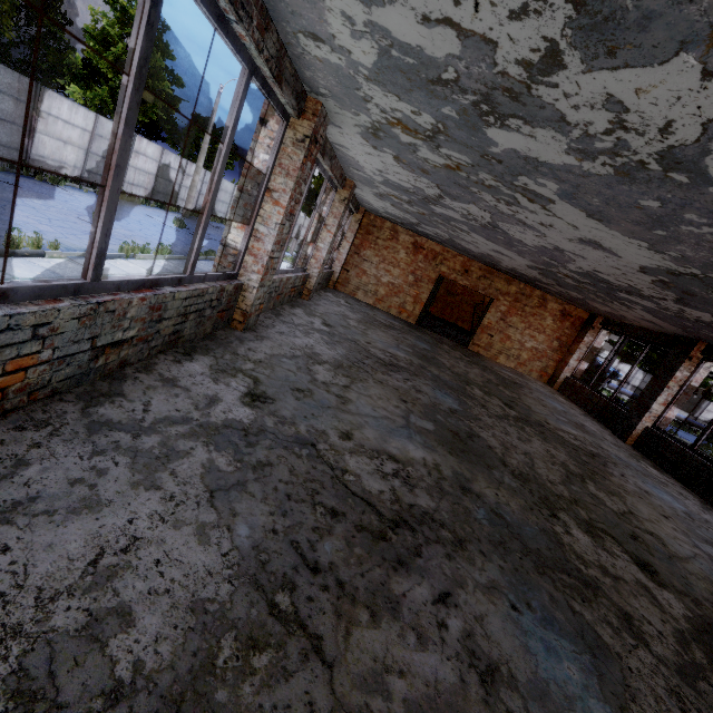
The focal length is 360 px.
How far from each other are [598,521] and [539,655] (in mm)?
2861

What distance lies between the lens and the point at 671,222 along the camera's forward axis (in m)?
3.46

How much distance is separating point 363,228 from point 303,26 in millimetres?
11183

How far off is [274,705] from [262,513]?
39.6 inches

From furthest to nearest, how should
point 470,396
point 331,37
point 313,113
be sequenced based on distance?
point 470,396
point 313,113
point 331,37

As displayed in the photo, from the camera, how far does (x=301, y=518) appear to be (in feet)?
7.95

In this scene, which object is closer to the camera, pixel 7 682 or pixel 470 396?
pixel 7 682

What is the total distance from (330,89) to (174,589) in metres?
4.71

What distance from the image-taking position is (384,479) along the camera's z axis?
3.28m

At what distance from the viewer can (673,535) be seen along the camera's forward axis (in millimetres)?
5023

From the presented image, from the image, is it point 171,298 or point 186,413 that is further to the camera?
point 171,298

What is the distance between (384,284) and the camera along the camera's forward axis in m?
14.4

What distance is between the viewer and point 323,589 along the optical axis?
2008 mm

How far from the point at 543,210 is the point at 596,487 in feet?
13.9

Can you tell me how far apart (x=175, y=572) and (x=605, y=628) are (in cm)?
307

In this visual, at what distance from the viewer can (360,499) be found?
287 centimetres

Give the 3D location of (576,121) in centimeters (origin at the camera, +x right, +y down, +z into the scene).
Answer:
(159, -170, 258)

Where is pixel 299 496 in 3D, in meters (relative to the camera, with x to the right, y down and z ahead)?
(-0.42, 1.02, 2.61)

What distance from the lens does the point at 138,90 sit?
225 centimetres

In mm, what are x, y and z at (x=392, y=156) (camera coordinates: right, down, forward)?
(546, -3017, 5379)

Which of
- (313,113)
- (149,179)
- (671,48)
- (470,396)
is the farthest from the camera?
(149,179)

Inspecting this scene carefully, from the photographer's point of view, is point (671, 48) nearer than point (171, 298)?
Yes

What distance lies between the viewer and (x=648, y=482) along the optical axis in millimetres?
7074
